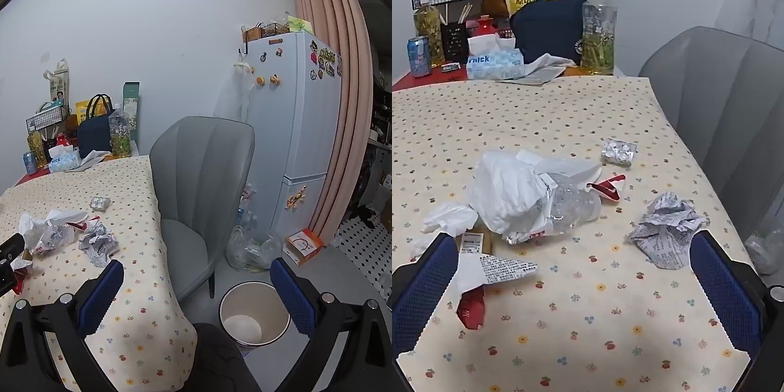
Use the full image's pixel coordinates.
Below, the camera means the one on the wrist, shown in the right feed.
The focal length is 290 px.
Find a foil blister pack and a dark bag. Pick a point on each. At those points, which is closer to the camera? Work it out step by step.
Foil blister pack: pixel (620, 152), depth ≈ 37.6 cm
Dark bag: pixel (547, 29), depth ≈ 72.2 cm
Comparison: 37.6 < 72.2
Answer: foil blister pack
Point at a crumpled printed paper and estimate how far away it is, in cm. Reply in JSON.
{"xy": [668, 229], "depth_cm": 24.1}
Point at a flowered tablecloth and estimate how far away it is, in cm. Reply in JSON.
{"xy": [572, 346], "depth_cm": 18.5}
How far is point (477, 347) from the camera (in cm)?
17.8
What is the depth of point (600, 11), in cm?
63.4
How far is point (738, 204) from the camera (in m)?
0.581
